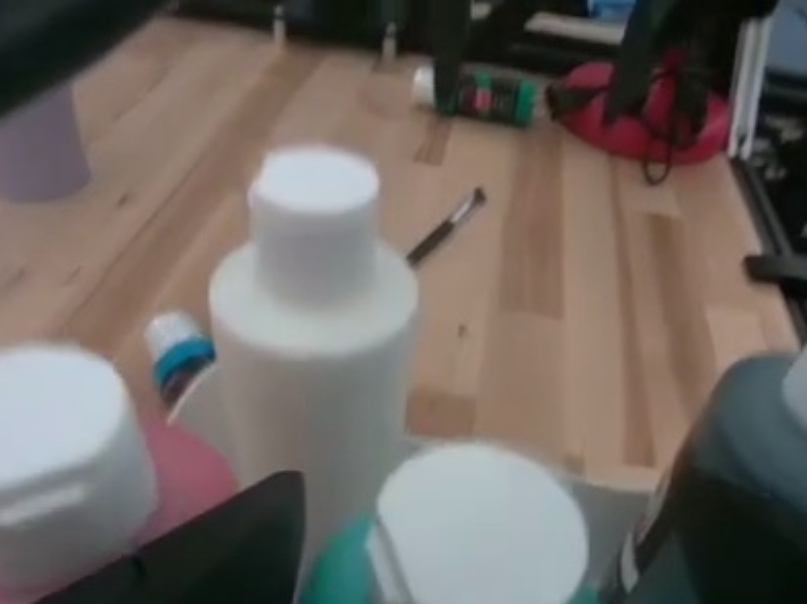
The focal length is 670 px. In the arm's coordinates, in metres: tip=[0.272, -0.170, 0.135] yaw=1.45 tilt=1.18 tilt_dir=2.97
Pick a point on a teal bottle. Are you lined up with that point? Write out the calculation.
Teal bottle: pixel (473, 565)
Where the gripper would land, going straight down: below the picture
Offset right in the picture ~ -0.009 m
Offset up in the picture ~ -0.025 m (measured in the arm's xy plane; from this camera angle, the point appears above the landing spot)
Picture right, in the arm's axes = (cos(yaw), sin(yaw)) = (cos(1.45), sin(1.45)) = (0.121, 0.993)
Picture up, in the arm's axes = (-sin(yaw), cos(yaw)) = (-0.993, 0.121)
Move = offset right * picture right + offset up * picture up = -0.009 * (0.121, 0.993) + (-0.025) * (-0.993, 0.121) = (0.024, -0.012) m
New position = tip + move = (0.272, -0.170) + (0.024, -0.012) = (0.296, -0.182) m
Distance to move = sqrt(0.024**2 + (-0.012)**2) = 0.027 m
Lined up (within 0.02 m)? 0.027 >= 0.02, so no
